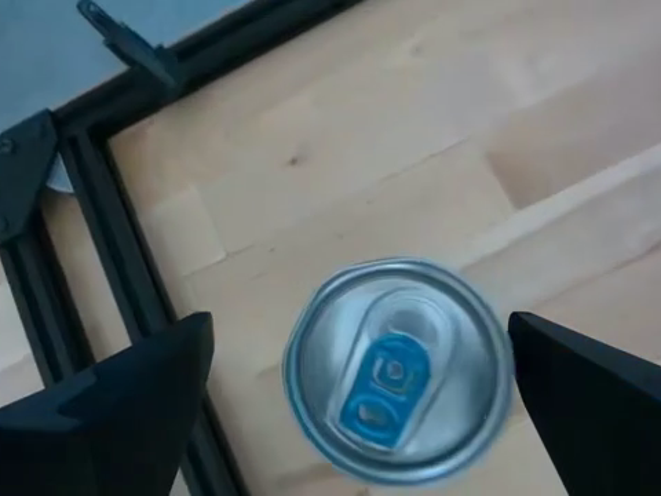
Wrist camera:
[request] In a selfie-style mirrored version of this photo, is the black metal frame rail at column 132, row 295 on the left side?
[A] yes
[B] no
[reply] [B]
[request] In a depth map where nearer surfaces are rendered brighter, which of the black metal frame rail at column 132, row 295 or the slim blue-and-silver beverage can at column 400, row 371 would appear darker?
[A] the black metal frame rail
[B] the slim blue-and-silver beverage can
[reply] [A]
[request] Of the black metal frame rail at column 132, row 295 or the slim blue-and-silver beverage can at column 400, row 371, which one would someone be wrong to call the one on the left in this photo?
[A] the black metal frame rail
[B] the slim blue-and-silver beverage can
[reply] [B]
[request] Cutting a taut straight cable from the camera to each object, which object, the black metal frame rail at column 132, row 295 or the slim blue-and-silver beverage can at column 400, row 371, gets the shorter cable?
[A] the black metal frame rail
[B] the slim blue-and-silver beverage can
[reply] [B]
